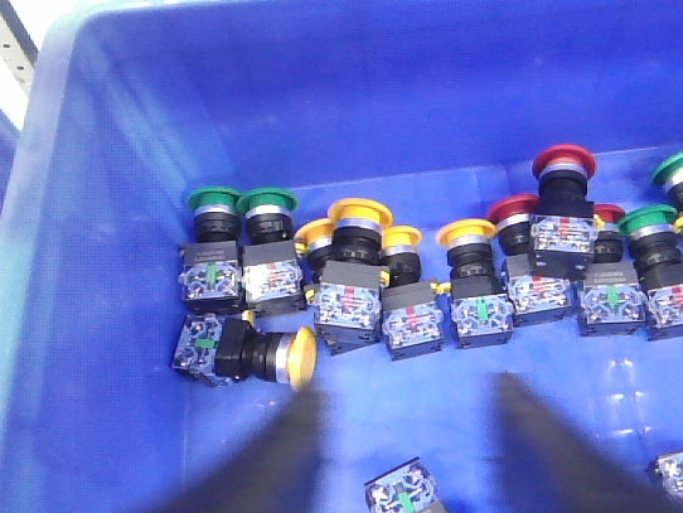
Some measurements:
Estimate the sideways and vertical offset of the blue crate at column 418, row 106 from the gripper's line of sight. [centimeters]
right by 1.3 centimeters, up by 3.7 centimeters

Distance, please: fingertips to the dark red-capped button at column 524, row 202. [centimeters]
29.0 centimeters

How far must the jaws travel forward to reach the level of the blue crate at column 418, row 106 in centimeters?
28.4 centimeters

